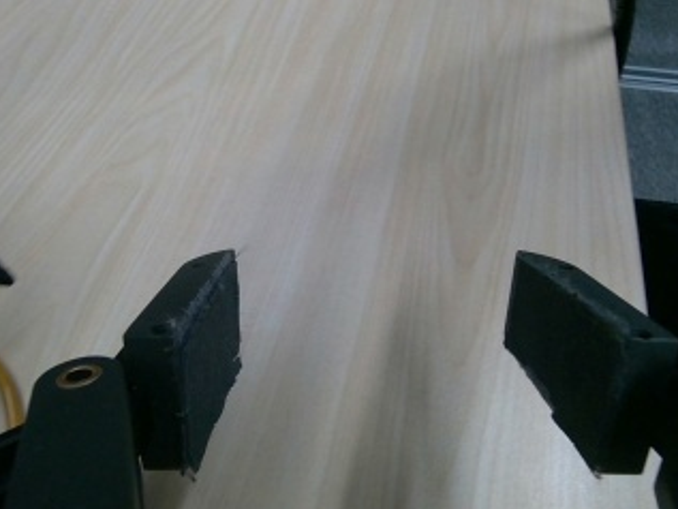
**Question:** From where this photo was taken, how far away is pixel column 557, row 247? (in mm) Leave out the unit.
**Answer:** 196

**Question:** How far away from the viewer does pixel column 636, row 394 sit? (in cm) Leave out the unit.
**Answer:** 7.0

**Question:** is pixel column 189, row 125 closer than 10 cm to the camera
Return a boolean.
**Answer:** false

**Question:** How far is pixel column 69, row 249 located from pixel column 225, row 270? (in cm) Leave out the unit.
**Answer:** 15.4

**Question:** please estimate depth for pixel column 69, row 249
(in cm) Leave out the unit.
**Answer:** 21.0

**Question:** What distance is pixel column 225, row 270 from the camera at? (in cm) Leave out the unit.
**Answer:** 9.3

